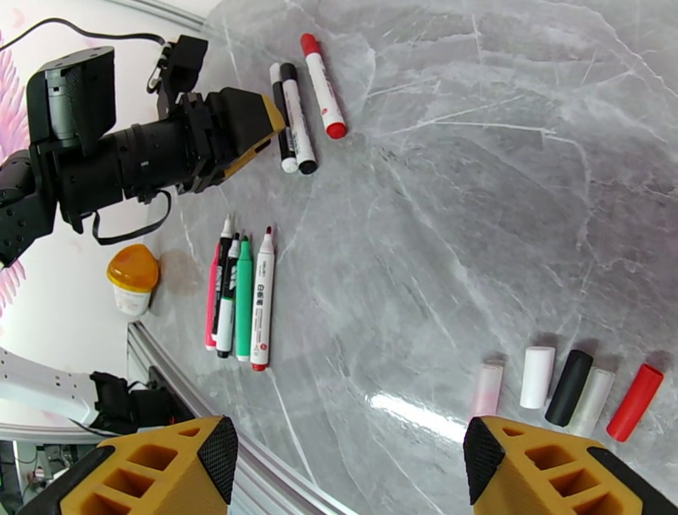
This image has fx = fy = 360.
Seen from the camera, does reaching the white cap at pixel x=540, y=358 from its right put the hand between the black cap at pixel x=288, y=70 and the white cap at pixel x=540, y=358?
no
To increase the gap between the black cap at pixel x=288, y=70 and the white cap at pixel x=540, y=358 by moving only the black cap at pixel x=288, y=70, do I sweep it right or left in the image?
left
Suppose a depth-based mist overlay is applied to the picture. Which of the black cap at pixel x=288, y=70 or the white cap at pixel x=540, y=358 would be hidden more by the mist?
the black cap
